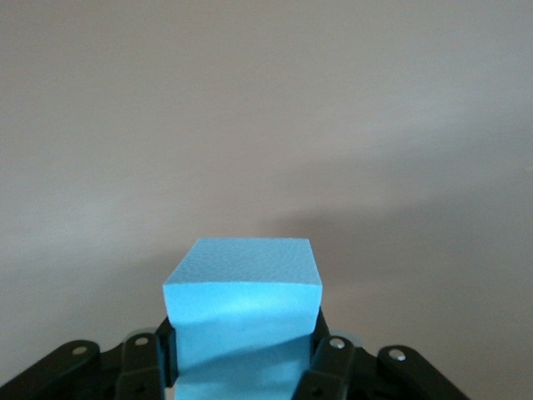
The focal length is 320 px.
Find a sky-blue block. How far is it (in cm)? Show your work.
Location: (243, 296)
Endpoints: (167, 314), (318, 274)
Size in the image = sqrt((318 - 167)^2 + (314 - 274)^2) = 156 px
Real size ≈ 6.2 cm
Depth = focal length * real size / size in the image = 320 * 6.2 / 156 = 12.7 cm
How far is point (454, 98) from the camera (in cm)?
27.2
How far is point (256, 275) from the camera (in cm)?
13.0
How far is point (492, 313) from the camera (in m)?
0.279
